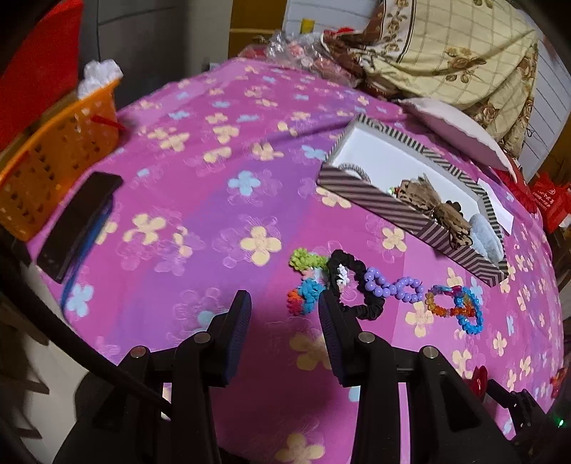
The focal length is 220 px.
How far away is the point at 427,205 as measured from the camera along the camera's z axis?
0.260 meters

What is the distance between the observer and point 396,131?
353 millimetres

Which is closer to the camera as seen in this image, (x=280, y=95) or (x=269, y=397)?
(x=269, y=397)

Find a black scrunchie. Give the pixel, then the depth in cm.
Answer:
(352, 286), 20.0 cm

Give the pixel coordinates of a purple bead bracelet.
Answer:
[393,286]

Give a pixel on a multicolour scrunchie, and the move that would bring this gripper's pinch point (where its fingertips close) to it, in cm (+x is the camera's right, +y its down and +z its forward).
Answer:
(303, 289), offset (1.5, 0.7, 4.9)

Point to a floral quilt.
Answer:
(446, 54)

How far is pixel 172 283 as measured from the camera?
0.174 meters

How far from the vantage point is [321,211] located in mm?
247

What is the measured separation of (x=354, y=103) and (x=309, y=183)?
41.4 cm

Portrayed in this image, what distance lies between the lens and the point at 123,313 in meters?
0.148

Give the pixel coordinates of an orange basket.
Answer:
(54, 157)

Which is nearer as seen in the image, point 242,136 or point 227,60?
point 242,136

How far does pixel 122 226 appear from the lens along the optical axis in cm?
19.5

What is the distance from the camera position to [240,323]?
0.094 meters

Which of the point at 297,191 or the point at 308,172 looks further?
the point at 308,172

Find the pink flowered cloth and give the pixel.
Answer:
(200,200)

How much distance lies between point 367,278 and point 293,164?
0.593 ft

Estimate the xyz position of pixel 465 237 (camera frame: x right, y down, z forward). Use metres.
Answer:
(0.216, -0.003, 0.200)

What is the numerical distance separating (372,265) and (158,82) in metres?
1.371

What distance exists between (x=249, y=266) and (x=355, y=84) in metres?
0.875

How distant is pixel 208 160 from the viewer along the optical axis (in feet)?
0.841

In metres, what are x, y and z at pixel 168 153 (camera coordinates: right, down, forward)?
(-0.167, -0.122, 0.262)
